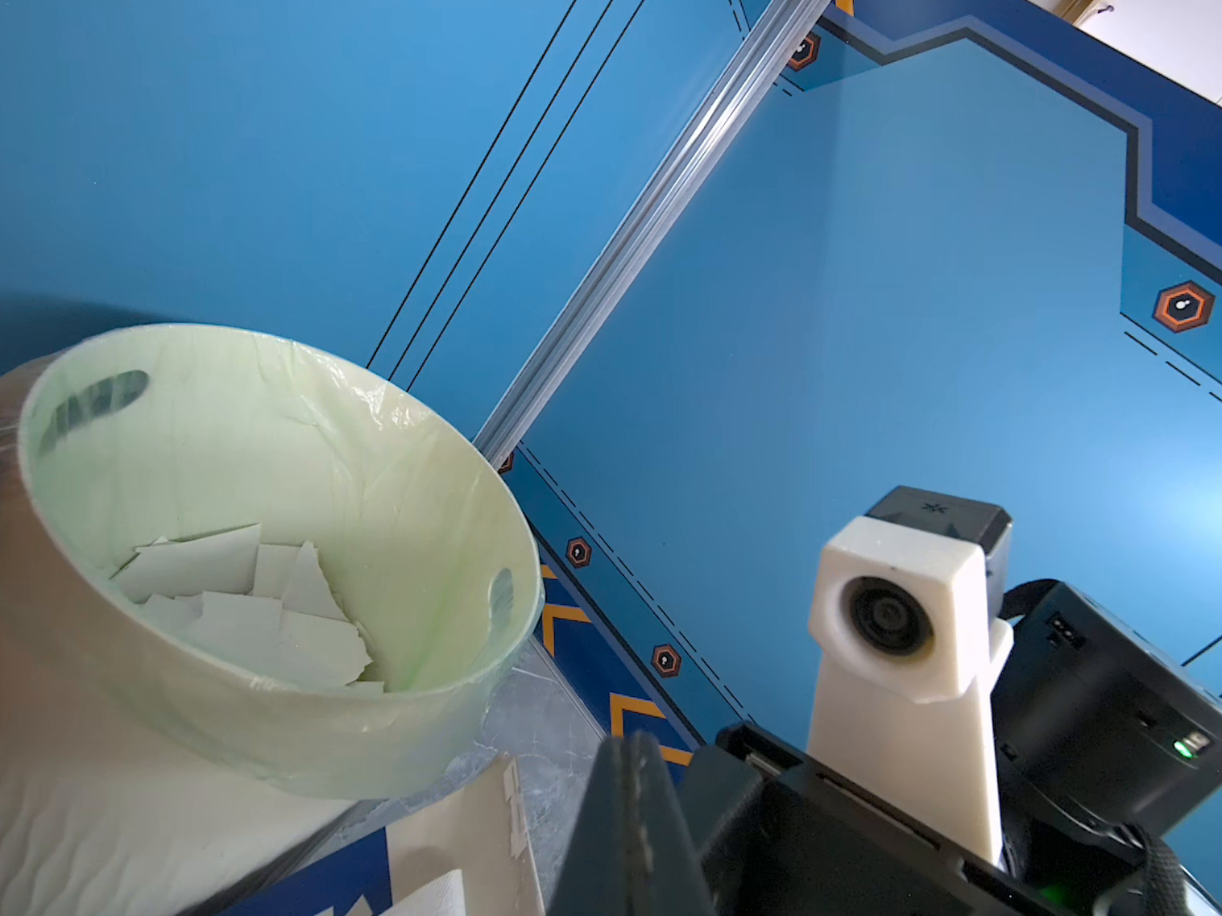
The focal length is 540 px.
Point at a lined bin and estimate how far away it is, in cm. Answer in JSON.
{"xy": [275, 737], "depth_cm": 20.9}
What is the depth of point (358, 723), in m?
0.221
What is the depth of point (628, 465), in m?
0.793
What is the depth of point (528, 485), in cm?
87.0
